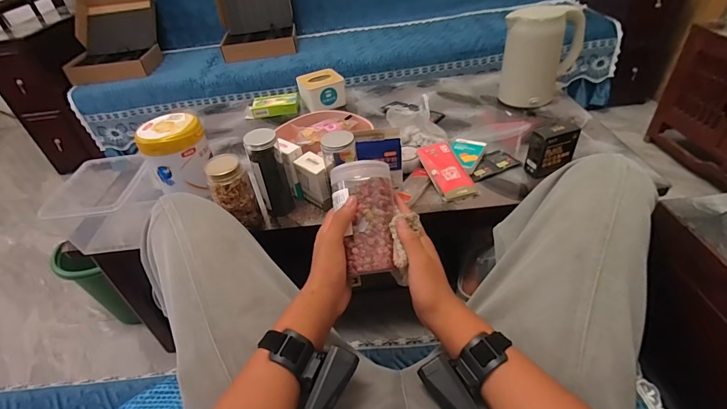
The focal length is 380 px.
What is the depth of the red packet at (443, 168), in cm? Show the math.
Opposite edges: (430, 144), (462, 197)
Real size ≈ 13.8 cm
Size in the image = √((462 − 430)² + (197 − 144)²) = 62 px
Distance from the camera = focal length × real size / size in the image = 380 × 13.8 / 62 = 84.6 cm
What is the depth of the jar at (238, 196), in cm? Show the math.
Opposite edges: (223, 153), (251, 230)
Real size ≈ 16.6 cm
Size in the image = √((251 − 223)² + (230 − 153)²) = 82 px
Distance from the camera = focal length × real size / size in the image = 380 × 16.6 / 82 = 76.9 cm
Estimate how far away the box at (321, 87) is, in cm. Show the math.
Opposite edges: (299, 94), (345, 83)
Real size ≈ 14.9 cm
Size in the image = √((345 − 299)² + (94 − 83)²) = 47 px
Distance from the camera = focal length × real size / size in the image = 380 × 14.9 / 47 = 120.5 cm
